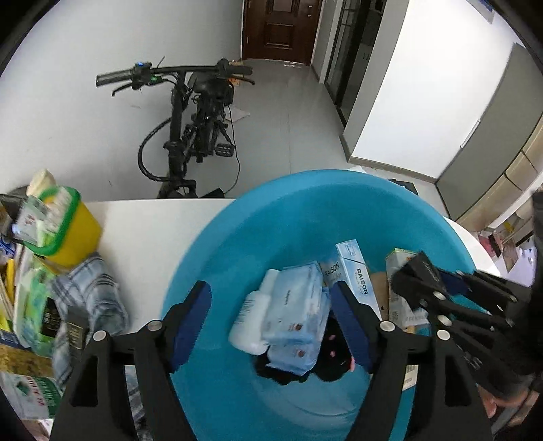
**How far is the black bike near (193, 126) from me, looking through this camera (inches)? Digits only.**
31.5

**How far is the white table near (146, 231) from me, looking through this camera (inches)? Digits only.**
10.2

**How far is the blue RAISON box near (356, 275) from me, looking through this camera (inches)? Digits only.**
6.6

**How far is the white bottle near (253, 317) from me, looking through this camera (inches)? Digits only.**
7.1

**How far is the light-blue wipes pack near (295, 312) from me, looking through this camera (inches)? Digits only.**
6.9

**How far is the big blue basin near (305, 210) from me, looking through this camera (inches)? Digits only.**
8.1

